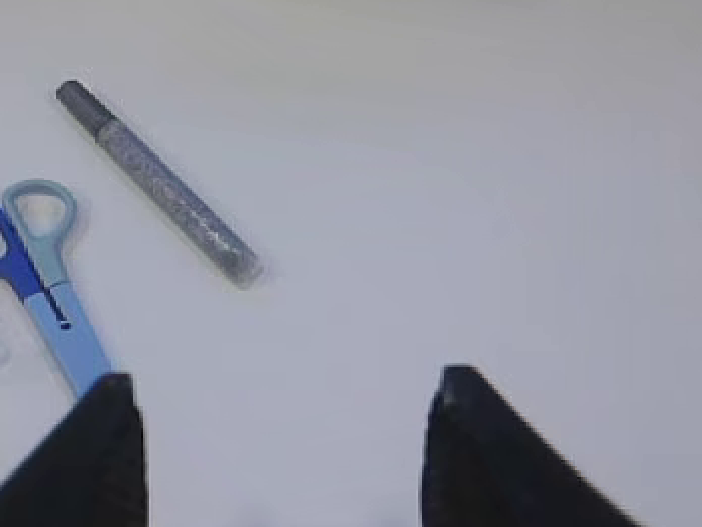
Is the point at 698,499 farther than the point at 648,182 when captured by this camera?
No

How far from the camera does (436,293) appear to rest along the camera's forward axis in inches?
15.66

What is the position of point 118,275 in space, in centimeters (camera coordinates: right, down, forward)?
(-9.3, 0.5, 39.2)

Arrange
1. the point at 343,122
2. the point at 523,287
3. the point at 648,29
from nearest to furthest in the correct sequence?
the point at 523,287
the point at 343,122
the point at 648,29

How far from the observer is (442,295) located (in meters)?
0.40

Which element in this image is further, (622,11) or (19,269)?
(622,11)

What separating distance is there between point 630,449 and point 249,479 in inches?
5.37

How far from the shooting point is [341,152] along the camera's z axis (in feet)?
1.43

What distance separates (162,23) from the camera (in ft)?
1.55

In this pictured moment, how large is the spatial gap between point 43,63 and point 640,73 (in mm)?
281

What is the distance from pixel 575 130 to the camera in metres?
0.45

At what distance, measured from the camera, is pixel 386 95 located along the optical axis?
1.493 feet

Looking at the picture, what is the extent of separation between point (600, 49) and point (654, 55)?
26 mm

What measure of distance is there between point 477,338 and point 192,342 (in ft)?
0.36

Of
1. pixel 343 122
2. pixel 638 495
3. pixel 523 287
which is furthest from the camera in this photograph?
pixel 343 122

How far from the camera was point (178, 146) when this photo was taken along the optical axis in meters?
0.43

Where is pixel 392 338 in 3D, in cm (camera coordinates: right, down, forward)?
(1.6, 2.9, 38.5)

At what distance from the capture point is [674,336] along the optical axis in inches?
15.57

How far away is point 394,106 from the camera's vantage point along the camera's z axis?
0.45m

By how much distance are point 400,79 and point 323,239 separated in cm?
9.9

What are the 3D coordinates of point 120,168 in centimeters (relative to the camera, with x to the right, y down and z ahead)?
(-10.0, -4.1, 42.1)

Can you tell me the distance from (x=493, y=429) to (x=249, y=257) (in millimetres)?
292
